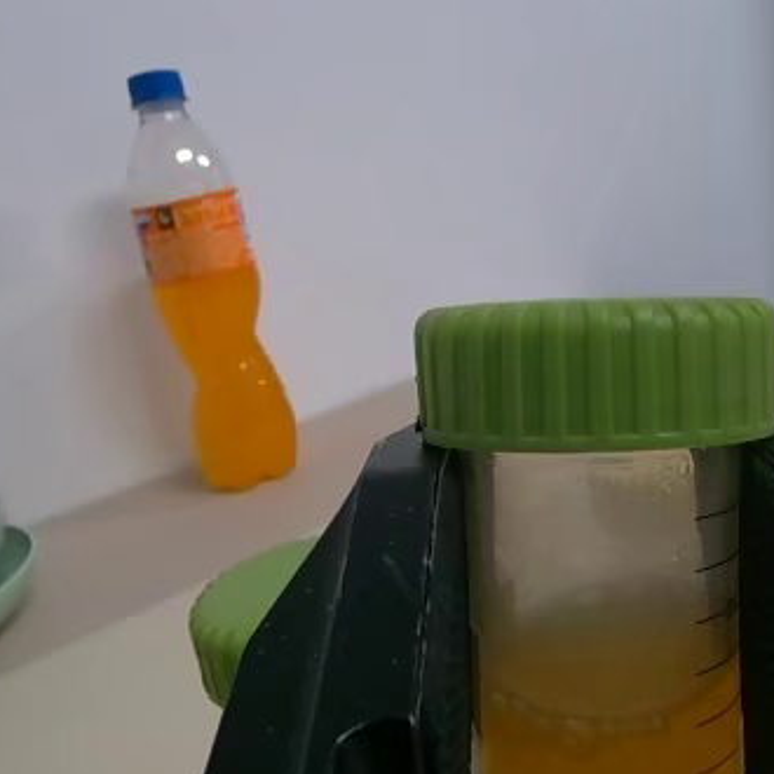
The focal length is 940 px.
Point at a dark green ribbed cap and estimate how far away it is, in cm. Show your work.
Location: (599, 374)
Edges: (598, 299), (598, 451)
Size in the image = 451 − 299 = 152 px
Physical size ≈ 1.2 cm
Distance = focal length × physical size ÷ size in the image = 940 × 1.2 ÷ 152 = 7.4 cm
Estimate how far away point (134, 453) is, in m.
0.613
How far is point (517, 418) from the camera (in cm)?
7.7
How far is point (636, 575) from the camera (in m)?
0.080
